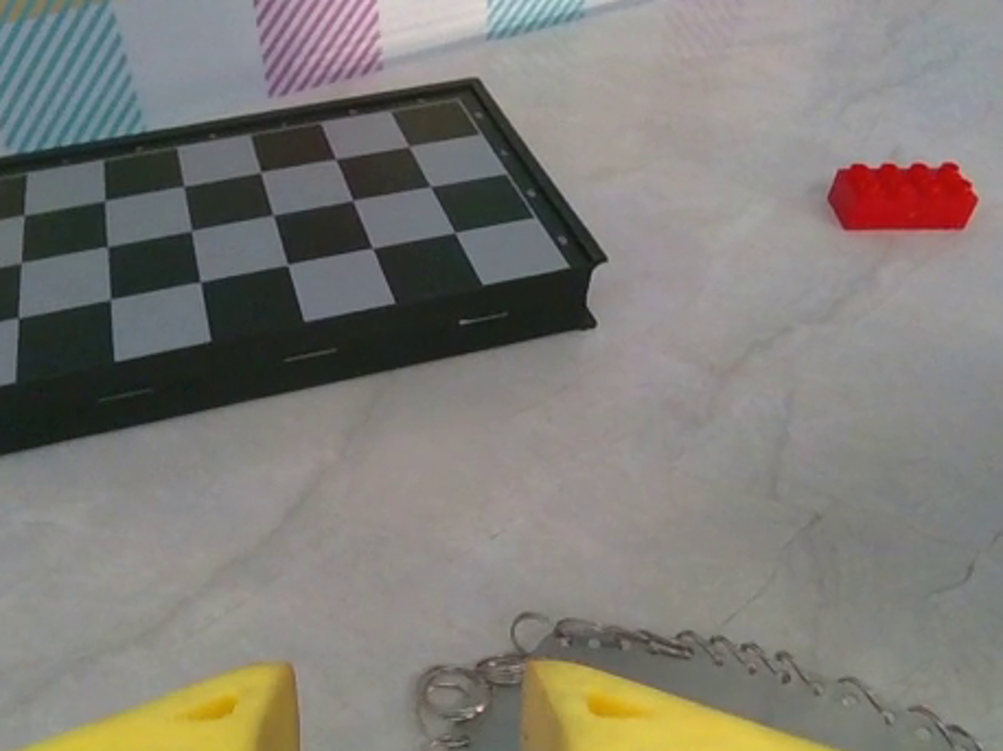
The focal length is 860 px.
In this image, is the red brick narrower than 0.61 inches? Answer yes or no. no
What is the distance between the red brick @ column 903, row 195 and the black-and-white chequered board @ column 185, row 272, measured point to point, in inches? 14.6 inches
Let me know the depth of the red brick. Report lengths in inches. 17.7 inches
